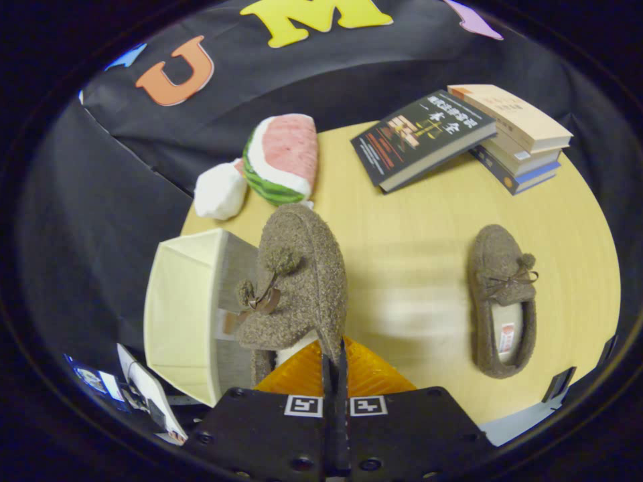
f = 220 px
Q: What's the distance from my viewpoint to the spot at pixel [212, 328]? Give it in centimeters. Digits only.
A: 20.1
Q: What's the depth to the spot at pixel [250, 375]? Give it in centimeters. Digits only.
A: 22.3
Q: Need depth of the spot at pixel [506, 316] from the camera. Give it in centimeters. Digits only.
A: 19.6
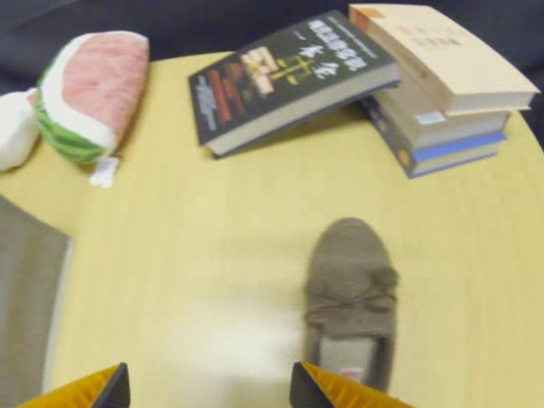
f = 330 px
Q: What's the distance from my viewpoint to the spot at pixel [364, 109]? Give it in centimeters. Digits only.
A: 45.4
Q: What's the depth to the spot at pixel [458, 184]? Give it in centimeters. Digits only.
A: 38.7
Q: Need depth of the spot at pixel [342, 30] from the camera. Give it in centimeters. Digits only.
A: 38.0
